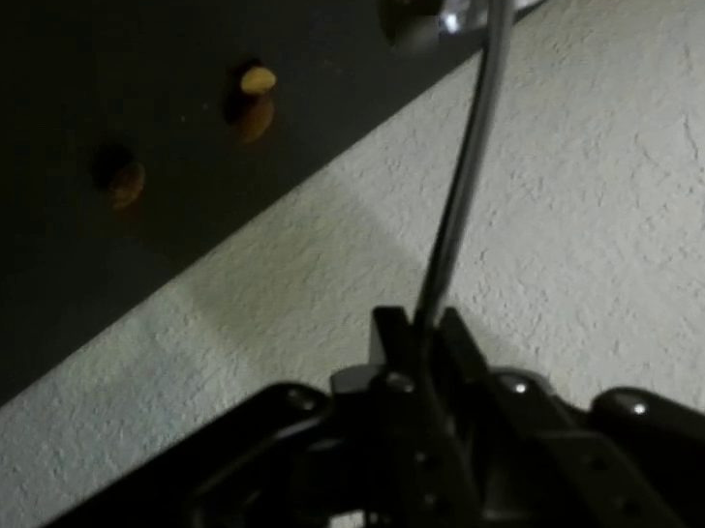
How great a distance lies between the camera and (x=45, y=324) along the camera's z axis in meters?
0.266

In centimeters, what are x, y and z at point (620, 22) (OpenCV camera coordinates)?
(13.2, -12.0, 37.0)

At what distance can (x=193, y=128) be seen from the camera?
0.228 metres

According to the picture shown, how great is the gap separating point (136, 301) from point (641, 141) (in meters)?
0.246

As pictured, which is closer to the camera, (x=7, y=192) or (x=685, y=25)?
(x=7, y=192)

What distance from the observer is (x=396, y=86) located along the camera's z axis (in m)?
0.322

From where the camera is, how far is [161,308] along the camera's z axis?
31.4cm

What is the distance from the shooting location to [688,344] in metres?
0.319

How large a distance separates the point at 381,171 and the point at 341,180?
0.063 ft

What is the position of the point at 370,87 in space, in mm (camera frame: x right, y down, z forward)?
(7, -75, 303)

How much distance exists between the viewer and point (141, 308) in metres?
0.314

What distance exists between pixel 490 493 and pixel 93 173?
0.147 metres

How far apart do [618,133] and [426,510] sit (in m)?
0.300

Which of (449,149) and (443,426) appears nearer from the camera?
(443,426)

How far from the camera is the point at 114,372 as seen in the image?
0.305m

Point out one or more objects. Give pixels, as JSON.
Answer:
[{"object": "thin grey metal spoon", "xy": [478, 123]}]

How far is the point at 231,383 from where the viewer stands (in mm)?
305

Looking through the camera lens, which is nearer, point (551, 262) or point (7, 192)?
point (7, 192)
